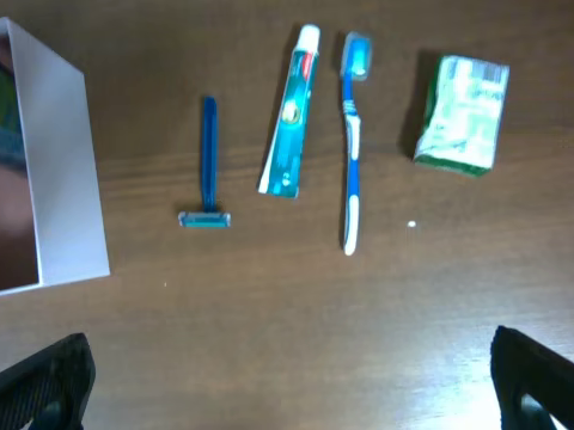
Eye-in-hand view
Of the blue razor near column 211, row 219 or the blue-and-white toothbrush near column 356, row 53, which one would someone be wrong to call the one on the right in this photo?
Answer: The blue razor.
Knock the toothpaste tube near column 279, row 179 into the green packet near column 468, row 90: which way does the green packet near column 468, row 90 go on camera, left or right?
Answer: Right.
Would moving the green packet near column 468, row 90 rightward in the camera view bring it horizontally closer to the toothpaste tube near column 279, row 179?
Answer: No.
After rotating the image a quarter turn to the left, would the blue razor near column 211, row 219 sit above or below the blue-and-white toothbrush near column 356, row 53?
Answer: Below.
